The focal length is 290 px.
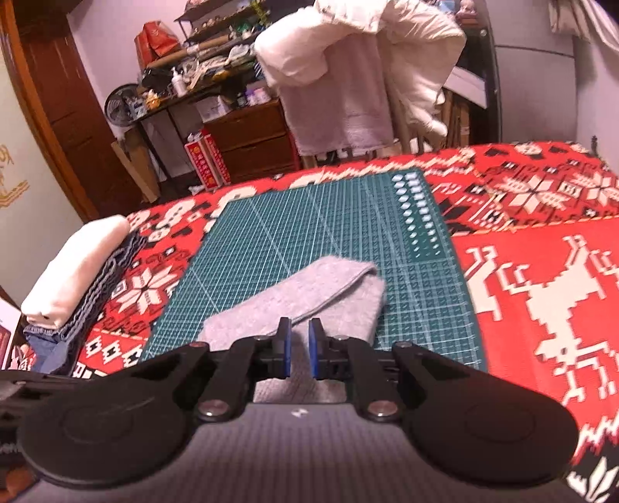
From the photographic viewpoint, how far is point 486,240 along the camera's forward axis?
0.733 ft

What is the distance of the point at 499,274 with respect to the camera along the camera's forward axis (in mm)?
192

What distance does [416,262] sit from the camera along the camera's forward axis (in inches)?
9.15

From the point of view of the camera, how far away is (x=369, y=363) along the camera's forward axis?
0.076m

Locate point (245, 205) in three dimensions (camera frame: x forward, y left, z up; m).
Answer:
(0.415, 0.078, 0.072)

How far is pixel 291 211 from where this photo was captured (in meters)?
0.362

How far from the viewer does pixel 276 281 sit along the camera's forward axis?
271 millimetres

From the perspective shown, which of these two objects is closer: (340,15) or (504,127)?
(340,15)

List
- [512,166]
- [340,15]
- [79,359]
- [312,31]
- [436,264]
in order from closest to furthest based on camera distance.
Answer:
[436,264] < [79,359] < [512,166] < [340,15] < [312,31]

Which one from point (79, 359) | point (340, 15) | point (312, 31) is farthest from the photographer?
point (312, 31)

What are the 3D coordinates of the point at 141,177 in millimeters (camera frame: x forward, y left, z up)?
(2102, 1317, 650)

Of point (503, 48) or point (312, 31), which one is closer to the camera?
point (312, 31)

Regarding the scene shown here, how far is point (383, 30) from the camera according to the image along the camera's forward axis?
506mm

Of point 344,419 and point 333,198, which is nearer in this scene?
point 344,419

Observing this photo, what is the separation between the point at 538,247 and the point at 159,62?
1.969 m

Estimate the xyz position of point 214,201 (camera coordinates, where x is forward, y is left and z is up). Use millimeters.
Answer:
(474, 144, 91)

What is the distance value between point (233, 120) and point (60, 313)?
57.25 inches

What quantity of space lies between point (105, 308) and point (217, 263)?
183 mm

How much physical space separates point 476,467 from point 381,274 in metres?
0.211

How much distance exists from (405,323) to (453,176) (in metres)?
0.230

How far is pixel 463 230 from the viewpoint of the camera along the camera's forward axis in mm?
244

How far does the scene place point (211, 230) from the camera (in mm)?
388

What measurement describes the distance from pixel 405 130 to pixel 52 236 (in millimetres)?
1653
